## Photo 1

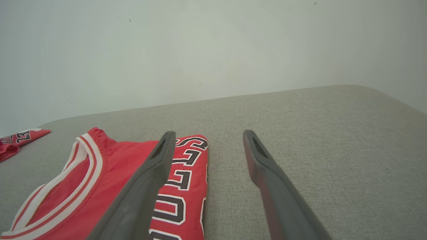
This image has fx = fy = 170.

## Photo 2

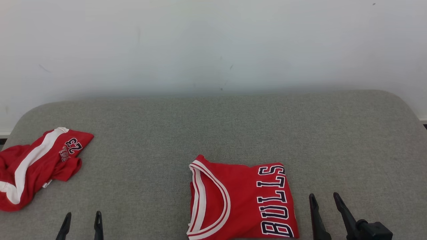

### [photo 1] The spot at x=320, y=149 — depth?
23.0 cm.

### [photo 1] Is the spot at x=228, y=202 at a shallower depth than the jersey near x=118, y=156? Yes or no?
Yes.

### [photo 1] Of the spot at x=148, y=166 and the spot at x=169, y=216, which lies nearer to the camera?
The spot at x=148, y=166.

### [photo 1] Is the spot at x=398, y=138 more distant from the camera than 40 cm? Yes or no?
No.

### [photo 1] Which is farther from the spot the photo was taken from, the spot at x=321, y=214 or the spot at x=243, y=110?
The spot at x=243, y=110.

